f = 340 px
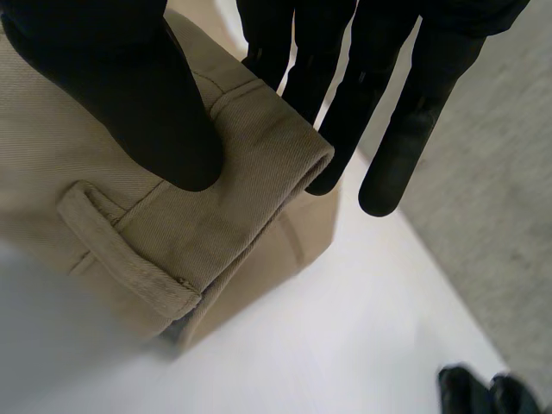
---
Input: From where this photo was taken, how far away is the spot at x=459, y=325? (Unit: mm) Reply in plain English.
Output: As far as I can tell, the spot at x=459, y=325 is 469 mm from the camera.
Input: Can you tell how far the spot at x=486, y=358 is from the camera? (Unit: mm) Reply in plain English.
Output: The camera's distance to the spot at x=486, y=358 comes out to 469 mm.
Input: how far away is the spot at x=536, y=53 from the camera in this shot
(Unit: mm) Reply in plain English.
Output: The spot at x=536, y=53 sits 444 mm from the camera.
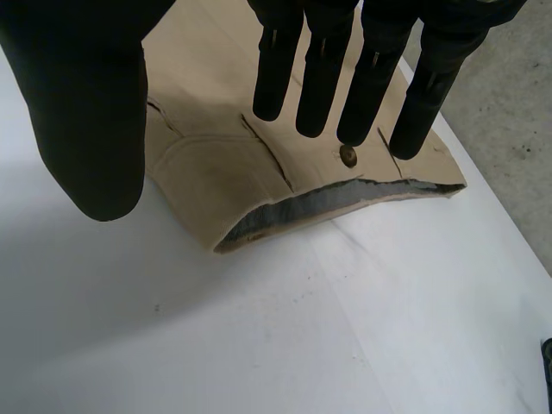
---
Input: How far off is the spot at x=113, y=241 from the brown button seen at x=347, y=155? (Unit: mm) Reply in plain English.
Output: In the real scene, the brown button seen at x=347, y=155 and the spot at x=113, y=241 are separated by 176 mm, point to point.
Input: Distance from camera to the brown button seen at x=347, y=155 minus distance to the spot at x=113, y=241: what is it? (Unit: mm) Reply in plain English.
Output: The brown button seen at x=347, y=155 sits deeper in the scene than the spot at x=113, y=241, by 116 mm.
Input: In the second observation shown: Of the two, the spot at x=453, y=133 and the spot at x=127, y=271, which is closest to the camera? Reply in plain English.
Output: Between the spot at x=453, y=133 and the spot at x=127, y=271, the lens is nearest to the spot at x=127, y=271.
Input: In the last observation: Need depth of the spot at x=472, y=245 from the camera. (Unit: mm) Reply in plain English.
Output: The image puts the spot at x=472, y=245 at a depth of 370 mm.
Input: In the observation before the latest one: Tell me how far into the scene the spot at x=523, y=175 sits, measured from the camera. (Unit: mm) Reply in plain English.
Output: The distance between the lens and the spot at x=523, y=175 is 479 mm.
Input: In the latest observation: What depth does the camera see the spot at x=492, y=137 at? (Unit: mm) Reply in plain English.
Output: The spot at x=492, y=137 appears at a camera distance of 578 mm.
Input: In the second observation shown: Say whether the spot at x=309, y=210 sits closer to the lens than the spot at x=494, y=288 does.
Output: Yes
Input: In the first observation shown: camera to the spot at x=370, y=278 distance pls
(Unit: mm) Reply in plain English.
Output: The spot at x=370, y=278 appears at a camera distance of 346 mm.
